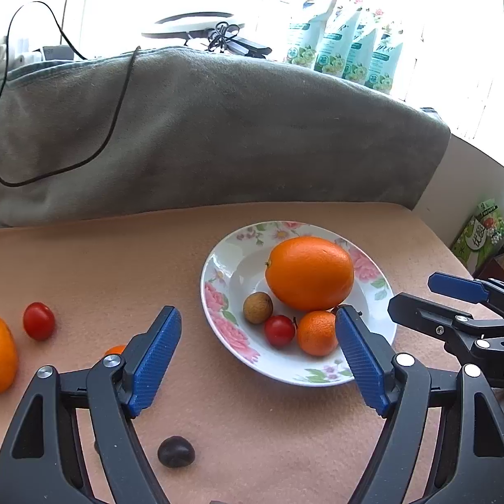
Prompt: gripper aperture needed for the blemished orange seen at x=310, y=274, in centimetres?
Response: approx. 7.3 cm

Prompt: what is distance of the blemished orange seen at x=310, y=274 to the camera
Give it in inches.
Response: approx. 7.3 in

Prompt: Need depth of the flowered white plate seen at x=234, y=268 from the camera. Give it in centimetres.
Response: approx. 23.1 cm

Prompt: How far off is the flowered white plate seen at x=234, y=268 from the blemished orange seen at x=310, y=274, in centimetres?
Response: approx. 7.5 cm

